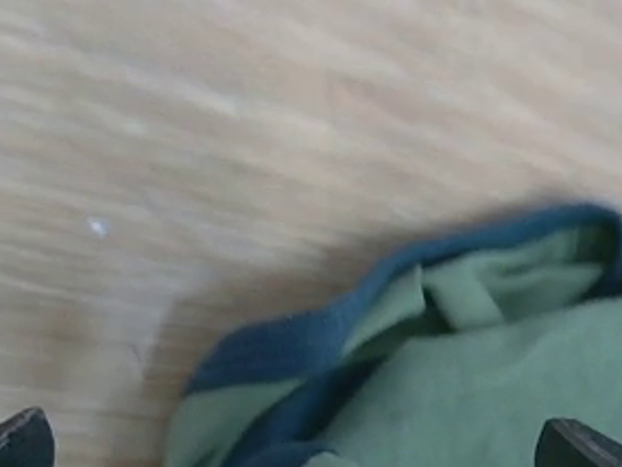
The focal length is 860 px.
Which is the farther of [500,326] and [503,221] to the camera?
[503,221]

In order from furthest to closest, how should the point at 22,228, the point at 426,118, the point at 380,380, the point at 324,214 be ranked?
the point at 426,118 > the point at 324,214 > the point at 380,380 > the point at 22,228

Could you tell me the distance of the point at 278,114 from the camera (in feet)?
0.802

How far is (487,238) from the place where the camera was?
0.272m

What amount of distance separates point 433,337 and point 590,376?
4.8 cm

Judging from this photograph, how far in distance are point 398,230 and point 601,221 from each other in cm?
7.7

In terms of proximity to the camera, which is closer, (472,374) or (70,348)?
(70,348)

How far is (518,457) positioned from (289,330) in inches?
3.01

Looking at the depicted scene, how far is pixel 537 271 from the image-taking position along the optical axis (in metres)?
0.282

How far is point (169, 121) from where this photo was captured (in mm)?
226

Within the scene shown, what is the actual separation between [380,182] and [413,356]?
5.7 cm

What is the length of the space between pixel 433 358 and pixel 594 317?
0.057 meters

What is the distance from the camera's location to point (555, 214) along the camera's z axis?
0.944 feet

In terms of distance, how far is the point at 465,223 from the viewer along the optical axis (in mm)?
281

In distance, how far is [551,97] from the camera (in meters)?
0.305

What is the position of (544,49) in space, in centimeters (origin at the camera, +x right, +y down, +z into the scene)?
(8.1, -6.3, 30.3)

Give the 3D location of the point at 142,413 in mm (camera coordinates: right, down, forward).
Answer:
(-43, 47, 218)

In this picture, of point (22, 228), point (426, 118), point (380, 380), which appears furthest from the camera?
point (426, 118)

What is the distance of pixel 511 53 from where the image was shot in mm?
295

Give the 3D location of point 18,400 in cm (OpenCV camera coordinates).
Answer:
(-7.0, 4.0, 20.2)

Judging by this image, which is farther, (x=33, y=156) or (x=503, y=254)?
(x=503, y=254)

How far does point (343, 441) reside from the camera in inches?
8.70

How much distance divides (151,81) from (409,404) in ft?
0.354
